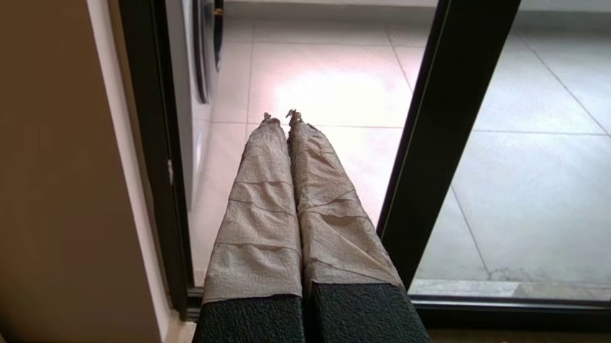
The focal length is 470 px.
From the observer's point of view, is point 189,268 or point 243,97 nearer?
point 189,268

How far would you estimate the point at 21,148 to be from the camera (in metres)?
0.46

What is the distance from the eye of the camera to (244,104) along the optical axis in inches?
59.84

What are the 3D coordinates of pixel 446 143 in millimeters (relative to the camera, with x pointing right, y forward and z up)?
(189, 666, 39)

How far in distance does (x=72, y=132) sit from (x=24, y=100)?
57mm

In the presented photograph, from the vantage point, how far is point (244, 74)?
1622mm

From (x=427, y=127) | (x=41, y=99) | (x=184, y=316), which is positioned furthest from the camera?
(x=184, y=316)

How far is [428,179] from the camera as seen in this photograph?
27.93 inches

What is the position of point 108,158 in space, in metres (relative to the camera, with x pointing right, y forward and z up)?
(-0.221, 0.498, 0.015)

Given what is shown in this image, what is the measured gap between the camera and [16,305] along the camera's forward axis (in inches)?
26.19

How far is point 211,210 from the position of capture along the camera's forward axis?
1236 mm

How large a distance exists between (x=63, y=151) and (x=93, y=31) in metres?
0.15

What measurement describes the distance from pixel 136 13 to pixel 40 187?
230mm

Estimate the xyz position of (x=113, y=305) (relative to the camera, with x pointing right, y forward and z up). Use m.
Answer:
(-0.306, 0.714, -0.214)

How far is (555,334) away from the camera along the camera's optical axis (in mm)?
1035

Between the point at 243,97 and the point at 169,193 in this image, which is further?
the point at 243,97

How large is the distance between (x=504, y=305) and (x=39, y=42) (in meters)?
0.96

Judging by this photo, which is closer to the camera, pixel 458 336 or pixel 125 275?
pixel 125 275

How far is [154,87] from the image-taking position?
21.05 inches

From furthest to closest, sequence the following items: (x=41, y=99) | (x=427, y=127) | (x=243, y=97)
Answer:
(x=243, y=97), (x=427, y=127), (x=41, y=99)

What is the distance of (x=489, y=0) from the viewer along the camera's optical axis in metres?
0.53

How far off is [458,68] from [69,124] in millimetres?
453

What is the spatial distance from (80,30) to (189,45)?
1.464 ft
